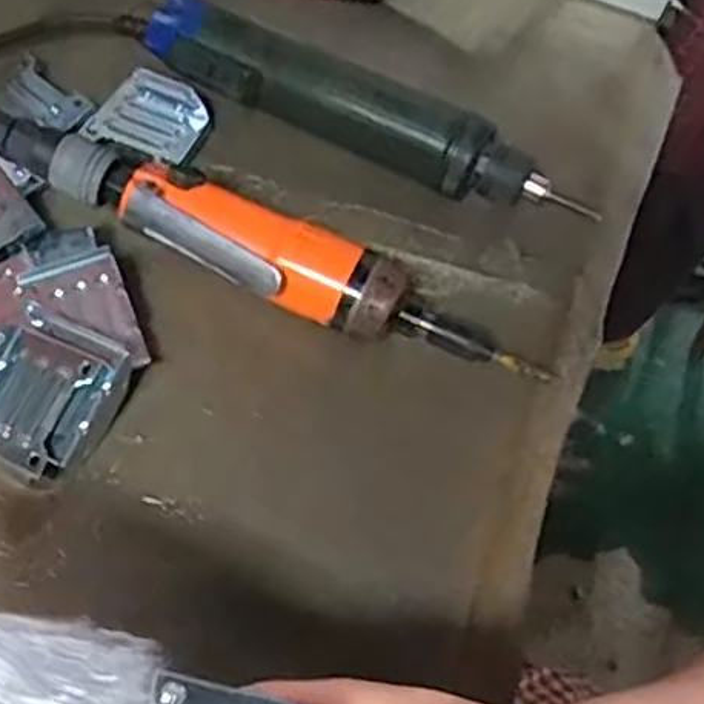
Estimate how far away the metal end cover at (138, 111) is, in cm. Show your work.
Endpoints: (105, 100), (207, 137)
Real size: about 6.0 cm
Size in pixels = sqrt((207 - 105)^2 + (137 - 100)^2) = 109 px
Focal length: about 920 px
Depth = focal length * real size / size in pixels = 920 * 6.0 / 109 = 50.6 cm
